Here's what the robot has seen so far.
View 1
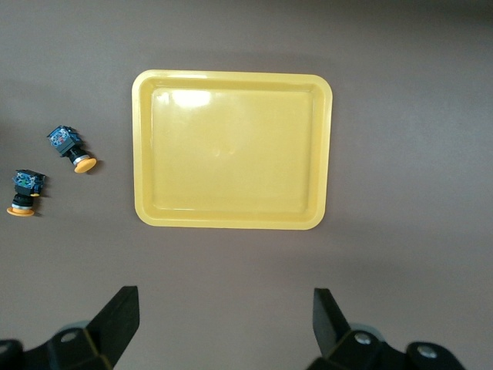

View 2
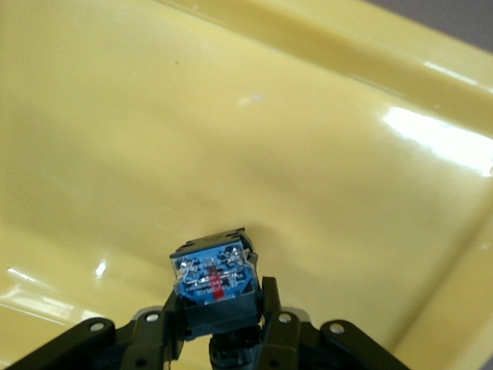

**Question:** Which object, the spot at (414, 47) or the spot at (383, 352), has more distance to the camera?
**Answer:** The spot at (414, 47).

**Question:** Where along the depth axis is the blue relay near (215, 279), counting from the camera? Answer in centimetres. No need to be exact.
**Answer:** The depth is 13 cm.

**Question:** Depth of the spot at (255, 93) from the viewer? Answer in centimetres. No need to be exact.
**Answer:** It's roughly 15 cm from the lens.

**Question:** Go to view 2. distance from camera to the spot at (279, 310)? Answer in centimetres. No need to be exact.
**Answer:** It's 12 cm away.

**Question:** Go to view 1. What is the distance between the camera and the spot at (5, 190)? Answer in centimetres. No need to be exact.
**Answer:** About 54 cm from the camera.

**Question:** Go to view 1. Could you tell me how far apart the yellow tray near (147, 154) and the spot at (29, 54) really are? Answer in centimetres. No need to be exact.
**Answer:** ~26 cm

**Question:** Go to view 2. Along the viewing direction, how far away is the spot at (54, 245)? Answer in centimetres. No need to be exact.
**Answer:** 19 cm or so.

